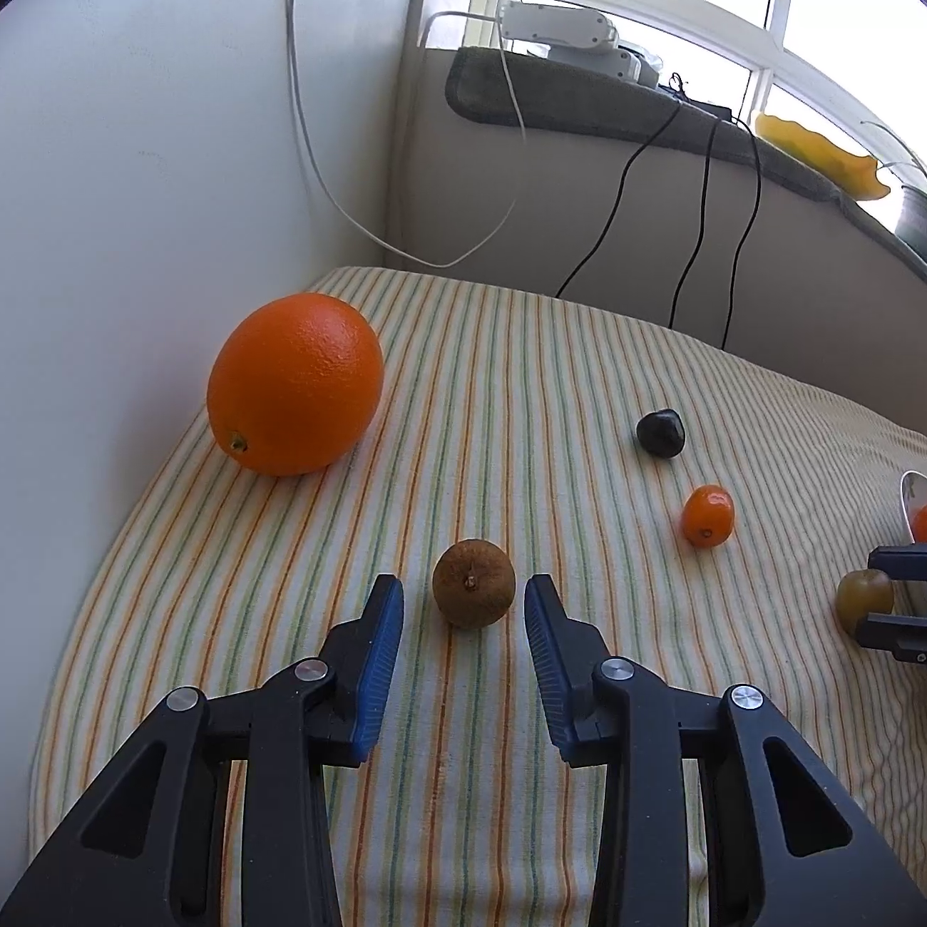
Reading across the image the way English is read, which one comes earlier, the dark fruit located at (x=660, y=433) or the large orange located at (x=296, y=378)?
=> the large orange
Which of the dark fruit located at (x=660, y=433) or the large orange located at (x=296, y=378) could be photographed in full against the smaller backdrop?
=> the dark fruit
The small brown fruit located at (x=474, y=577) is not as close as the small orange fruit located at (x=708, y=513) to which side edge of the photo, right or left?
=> right
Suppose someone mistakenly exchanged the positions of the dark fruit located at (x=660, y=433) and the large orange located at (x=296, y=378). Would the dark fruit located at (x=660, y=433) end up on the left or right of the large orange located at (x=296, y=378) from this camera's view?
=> left
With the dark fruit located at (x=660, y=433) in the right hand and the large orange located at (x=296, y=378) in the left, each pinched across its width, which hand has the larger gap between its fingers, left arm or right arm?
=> left arm
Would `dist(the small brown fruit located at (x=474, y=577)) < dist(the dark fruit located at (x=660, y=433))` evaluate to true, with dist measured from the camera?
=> yes
